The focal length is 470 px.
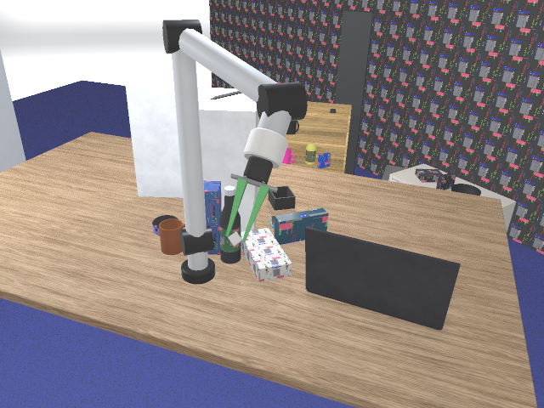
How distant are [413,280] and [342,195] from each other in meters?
0.737

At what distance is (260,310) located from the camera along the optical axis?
1184 mm

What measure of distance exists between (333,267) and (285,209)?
1.770ft

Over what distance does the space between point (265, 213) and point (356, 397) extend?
2.610 feet

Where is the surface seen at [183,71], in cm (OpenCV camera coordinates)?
(-20.2, -30.0, 105.9)

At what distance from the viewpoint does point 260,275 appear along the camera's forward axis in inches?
50.28

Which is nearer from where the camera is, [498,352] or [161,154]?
[498,352]

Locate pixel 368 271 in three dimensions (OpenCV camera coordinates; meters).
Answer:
(0.232, 0.162, 1.119)

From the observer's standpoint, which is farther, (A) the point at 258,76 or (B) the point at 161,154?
(B) the point at 161,154

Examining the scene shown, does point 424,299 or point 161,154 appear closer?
point 424,299

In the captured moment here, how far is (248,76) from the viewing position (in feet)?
2.966

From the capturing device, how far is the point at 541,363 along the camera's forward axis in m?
2.259

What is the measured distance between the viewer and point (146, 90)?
1.537 metres

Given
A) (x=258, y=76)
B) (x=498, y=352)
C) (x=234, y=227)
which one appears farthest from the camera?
(x=234, y=227)

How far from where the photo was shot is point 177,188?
170.2cm

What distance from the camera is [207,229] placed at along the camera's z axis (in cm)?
124.1

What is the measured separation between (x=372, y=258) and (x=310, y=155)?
1.872 meters

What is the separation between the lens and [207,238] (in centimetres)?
123.1

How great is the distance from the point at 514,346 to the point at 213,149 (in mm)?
931

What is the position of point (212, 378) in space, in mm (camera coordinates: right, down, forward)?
(-268, 793, 2117)

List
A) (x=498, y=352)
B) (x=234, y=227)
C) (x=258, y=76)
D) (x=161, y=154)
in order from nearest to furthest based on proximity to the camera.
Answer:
(x=258, y=76)
(x=498, y=352)
(x=234, y=227)
(x=161, y=154)

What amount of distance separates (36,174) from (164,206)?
610mm

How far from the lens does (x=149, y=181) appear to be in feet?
5.545
